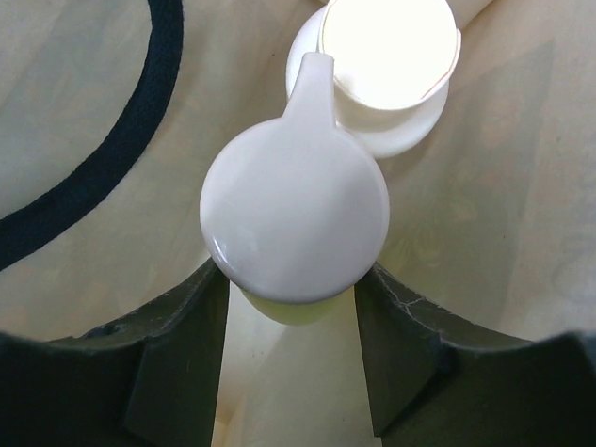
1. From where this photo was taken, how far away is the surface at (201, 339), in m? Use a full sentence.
The surface at (201, 339) is at a depth of 0.100m.
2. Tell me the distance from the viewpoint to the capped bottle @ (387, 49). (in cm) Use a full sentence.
The camera is separated from the capped bottle @ (387, 49) by 11.7cm.
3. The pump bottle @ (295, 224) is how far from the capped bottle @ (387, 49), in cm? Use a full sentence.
Going straight from the capped bottle @ (387, 49) to the pump bottle @ (295, 224) covers 6.9cm.
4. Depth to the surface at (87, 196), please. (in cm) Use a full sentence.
The z-distance from the camera to the surface at (87, 196) is 15.4cm.
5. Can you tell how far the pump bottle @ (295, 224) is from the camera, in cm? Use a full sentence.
The range from the camera to the pump bottle @ (295, 224) is 8.9cm.
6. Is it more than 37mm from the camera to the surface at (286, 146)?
yes
